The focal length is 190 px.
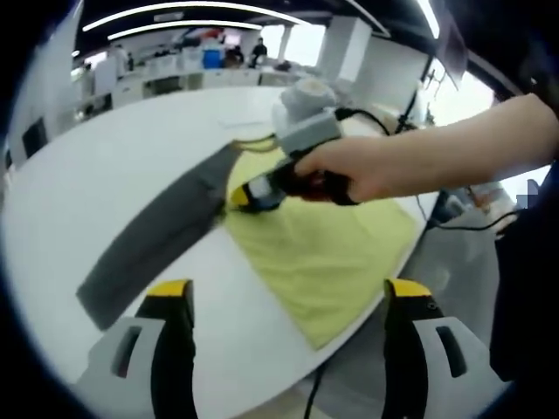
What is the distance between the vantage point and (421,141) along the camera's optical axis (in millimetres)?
122

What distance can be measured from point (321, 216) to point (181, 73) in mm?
2408

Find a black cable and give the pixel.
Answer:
(349, 113)

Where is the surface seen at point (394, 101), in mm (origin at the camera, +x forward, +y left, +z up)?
(3628, -2732, 2617)

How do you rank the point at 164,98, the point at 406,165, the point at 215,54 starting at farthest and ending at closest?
the point at 215,54, the point at 164,98, the point at 406,165

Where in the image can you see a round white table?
[131,148]

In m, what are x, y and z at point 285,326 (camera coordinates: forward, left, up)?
(0.185, 0.002, -0.143)

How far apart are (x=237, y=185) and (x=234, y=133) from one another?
0.229 m

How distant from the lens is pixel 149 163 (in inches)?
12.78

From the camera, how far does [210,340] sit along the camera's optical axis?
152 mm

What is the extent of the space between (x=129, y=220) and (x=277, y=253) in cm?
24.9

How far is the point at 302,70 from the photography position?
8.394 feet

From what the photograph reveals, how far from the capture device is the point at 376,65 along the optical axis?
3460mm

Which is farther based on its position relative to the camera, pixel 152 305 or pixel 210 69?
pixel 210 69

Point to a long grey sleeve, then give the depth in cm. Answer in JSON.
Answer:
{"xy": [162, 236], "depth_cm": 22.4}

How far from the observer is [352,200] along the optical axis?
19.4 centimetres

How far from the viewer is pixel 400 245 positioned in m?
0.315

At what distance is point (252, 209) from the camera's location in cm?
29.8

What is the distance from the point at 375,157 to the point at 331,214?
0.201m

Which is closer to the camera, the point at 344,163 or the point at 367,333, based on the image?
the point at 344,163
